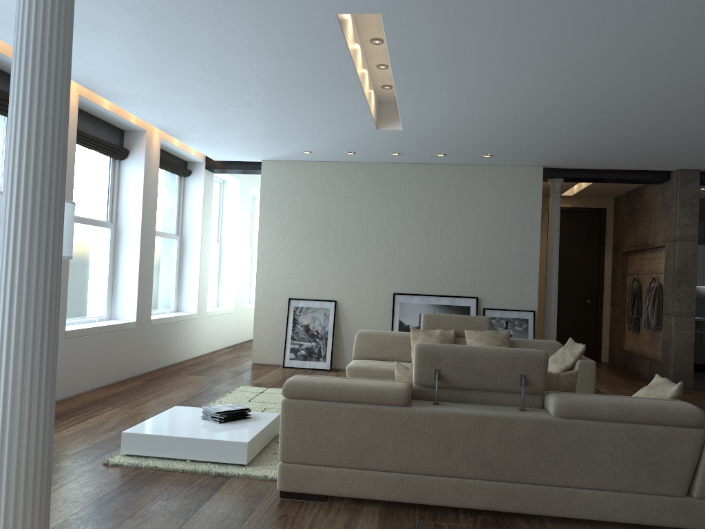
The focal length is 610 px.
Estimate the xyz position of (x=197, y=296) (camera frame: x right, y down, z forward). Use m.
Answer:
(-2.38, 0.49, 9.35)

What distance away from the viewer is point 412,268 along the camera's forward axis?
867 centimetres

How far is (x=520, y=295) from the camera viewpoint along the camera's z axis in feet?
27.8

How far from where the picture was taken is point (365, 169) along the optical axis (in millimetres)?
8797

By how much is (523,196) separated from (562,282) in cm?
343

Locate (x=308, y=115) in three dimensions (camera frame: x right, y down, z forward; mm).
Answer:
(-457, -1557, 6379)

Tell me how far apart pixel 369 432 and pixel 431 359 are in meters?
0.57

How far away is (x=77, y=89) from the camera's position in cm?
599

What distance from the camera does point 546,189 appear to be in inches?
412

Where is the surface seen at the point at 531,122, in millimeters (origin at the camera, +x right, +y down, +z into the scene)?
(1837, -1454, 6276)

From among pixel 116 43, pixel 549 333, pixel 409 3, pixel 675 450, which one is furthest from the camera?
pixel 549 333

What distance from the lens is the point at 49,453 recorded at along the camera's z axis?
183cm

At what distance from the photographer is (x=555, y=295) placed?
881 centimetres

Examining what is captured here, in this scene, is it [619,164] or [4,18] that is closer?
[4,18]

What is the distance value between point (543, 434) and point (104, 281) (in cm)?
562

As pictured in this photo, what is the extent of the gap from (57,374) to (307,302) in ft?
12.2

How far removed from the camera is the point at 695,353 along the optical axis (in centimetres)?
1029

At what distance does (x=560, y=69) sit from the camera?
15.4 feet

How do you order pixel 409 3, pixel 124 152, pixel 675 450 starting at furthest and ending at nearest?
pixel 124 152, pixel 409 3, pixel 675 450

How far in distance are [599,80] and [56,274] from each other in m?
4.48

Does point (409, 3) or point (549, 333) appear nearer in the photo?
point (409, 3)

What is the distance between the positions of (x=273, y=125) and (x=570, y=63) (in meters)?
3.43

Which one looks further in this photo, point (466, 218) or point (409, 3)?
point (466, 218)
